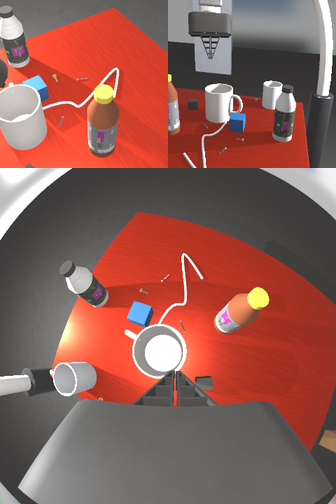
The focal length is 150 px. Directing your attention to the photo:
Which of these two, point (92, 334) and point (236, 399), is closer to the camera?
point (236, 399)

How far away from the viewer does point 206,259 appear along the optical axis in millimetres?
373

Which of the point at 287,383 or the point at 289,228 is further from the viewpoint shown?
the point at 289,228

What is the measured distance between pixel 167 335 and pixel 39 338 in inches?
51.31

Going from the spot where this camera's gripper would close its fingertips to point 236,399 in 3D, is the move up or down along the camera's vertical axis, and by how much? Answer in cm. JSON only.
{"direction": "down", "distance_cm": 11.5}

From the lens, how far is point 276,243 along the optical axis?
106.9cm

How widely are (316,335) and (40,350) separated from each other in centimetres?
171.8

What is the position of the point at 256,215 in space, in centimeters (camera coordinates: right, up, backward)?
(96.6, 137.8, -113.6)

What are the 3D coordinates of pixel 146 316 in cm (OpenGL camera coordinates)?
(-4.4, 3.9, -31.2)

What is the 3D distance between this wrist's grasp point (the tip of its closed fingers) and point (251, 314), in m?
0.15

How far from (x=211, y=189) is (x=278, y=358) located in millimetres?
2098

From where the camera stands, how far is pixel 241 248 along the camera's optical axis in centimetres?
37.8

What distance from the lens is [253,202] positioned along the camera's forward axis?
3.871 feet

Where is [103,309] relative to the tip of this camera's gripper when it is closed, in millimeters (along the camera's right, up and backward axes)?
(-170, 105, -212)

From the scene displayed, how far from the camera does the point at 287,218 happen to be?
1.14 meters

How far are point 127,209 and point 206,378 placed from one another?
68.71 inches

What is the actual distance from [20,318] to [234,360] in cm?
185.6

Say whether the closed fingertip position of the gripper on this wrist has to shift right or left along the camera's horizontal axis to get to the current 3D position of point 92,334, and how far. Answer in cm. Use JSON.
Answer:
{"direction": "left", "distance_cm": 19.6}

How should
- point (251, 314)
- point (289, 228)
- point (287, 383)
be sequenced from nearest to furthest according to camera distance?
point (251, 314) < point (287, 383) < point (289, 228)

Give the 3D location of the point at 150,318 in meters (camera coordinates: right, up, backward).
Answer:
(-0.040, 0.040, -0.340)

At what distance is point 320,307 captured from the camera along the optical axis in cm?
34.2

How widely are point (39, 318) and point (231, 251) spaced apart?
4.949 ft

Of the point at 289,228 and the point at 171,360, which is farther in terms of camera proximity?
the point at 289,228

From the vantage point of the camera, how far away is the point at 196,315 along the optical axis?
1.151 ft

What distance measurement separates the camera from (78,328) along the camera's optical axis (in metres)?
0.36

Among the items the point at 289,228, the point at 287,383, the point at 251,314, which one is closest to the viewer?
the point at 251,314

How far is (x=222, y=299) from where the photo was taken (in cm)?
35.5
